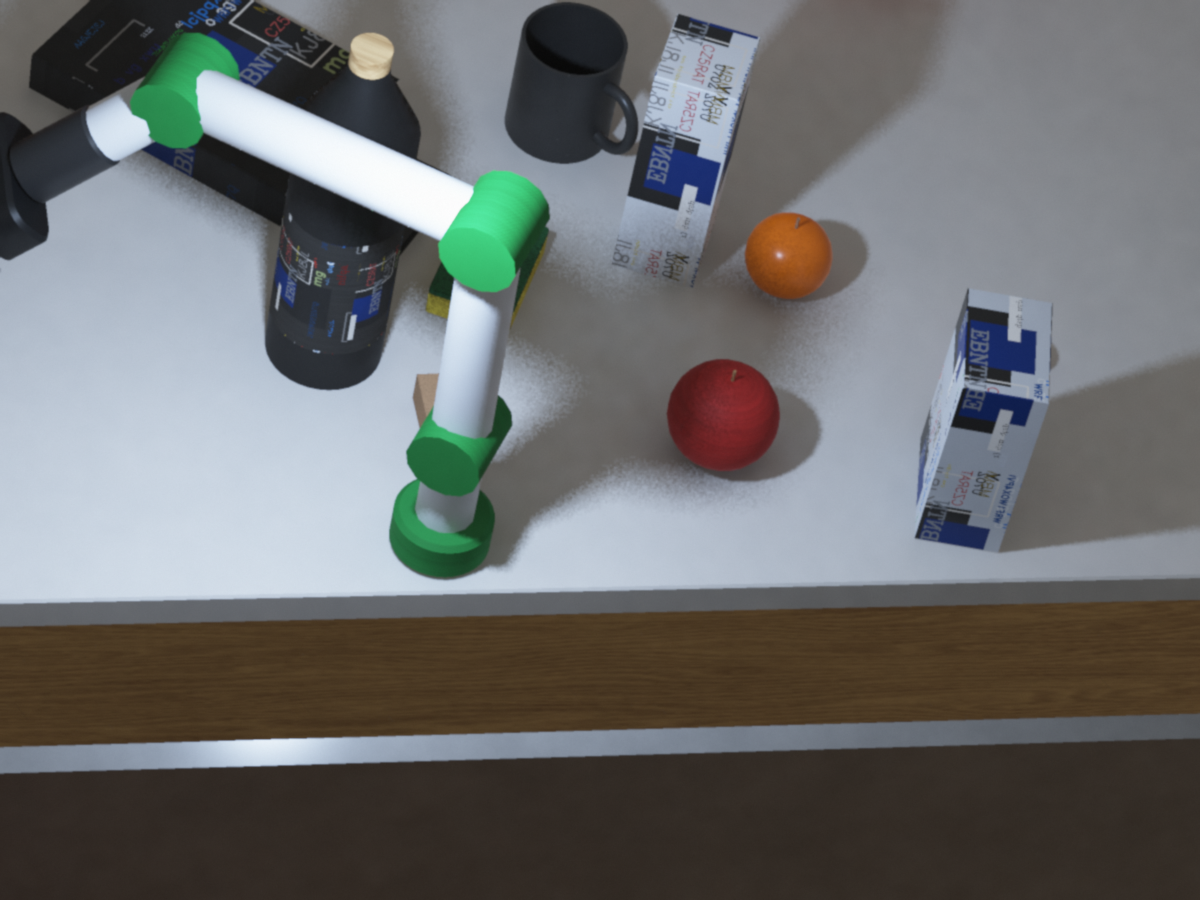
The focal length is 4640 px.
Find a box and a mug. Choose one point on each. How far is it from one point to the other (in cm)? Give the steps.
Box: at (685, 149), depth ≈ 345.8 cm
Mug: at (569, 85), depth ≈ 356.4 cm
Offset across the image ≈ 10.4 cm
Depth offset = 356.4 − 345.8 = 10.6 cm
Straight-line distance = √(offset across the image² + depth offset²) = √(10.4² + 10.6²) = 14.8 cm
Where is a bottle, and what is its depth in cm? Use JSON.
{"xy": [340, 239], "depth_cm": 331.4}
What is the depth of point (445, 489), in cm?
326.7
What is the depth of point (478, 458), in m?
3.241
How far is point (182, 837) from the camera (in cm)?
293.7
